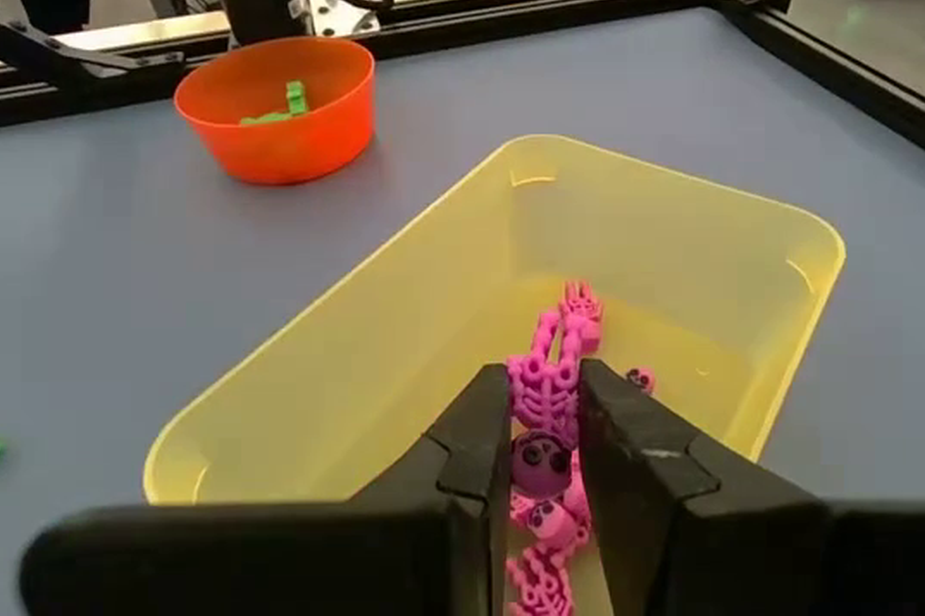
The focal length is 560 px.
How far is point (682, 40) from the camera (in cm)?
44.3
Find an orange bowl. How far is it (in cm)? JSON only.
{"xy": [285, 152], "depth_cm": 31.4}
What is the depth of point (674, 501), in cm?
6.2
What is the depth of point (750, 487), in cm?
6.1
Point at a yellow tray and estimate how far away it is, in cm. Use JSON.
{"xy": [708, 262], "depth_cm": 21.5}
